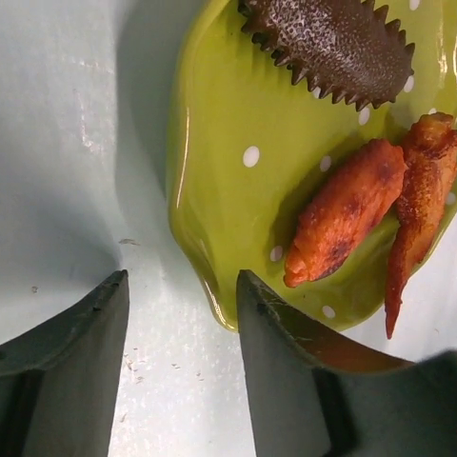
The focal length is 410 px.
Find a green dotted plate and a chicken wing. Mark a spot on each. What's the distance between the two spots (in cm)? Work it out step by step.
Green dotted plate: at (261, 138), depth ≈ 15.2 cm
Chicken wing: at (348, 207), depth ≈ 16.6 cm
Gap in the image plane ≈ 4.5 cm
Depth gap = 16.6 − 15.2 = 1.4 cm
Straight-line distance = √(gap in the image plane² + depth gap²) = √(4.5² + 1.4²) = 4.7 cm
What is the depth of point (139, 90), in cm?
12.9
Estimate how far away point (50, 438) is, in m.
0.078
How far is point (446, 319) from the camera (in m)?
0.345
